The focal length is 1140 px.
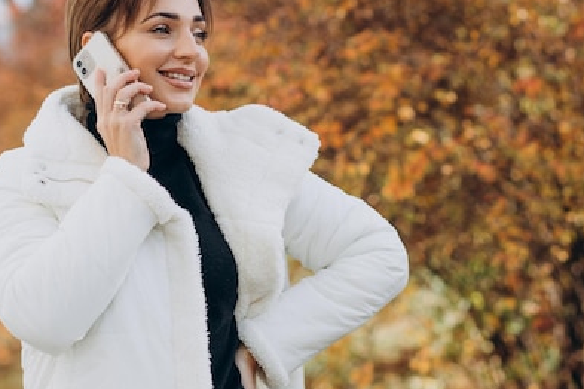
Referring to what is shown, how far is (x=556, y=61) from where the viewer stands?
163 inches

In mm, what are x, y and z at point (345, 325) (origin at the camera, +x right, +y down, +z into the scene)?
(113, 277, 2404)

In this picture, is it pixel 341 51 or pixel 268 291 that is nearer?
pixel 268 291

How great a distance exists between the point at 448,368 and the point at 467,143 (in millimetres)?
1257

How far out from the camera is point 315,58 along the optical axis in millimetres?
4350

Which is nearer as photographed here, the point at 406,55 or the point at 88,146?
the point at 88,146

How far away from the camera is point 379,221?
248 centimetres

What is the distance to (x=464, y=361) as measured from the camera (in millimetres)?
4839

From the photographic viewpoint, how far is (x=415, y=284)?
15.2 ft

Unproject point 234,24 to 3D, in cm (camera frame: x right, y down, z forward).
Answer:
(-24, -72, 482)

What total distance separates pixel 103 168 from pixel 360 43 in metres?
2.14

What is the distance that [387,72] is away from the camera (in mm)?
4064

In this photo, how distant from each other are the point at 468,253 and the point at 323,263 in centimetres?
195

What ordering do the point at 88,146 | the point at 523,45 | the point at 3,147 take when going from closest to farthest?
the point at 88,146 < the point at 523,45 < the point at 3,147

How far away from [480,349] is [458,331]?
149mm

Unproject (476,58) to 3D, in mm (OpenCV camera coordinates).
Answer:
(672, -496, 4189)

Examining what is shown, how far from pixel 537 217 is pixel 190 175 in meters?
2.17

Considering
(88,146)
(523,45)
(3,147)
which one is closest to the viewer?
(88,146)

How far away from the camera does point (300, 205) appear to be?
248 cm

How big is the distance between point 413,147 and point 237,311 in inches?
80.6

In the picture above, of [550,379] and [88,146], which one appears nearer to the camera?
[88,146]

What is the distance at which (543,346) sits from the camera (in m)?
4.67

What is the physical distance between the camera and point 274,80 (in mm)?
4255
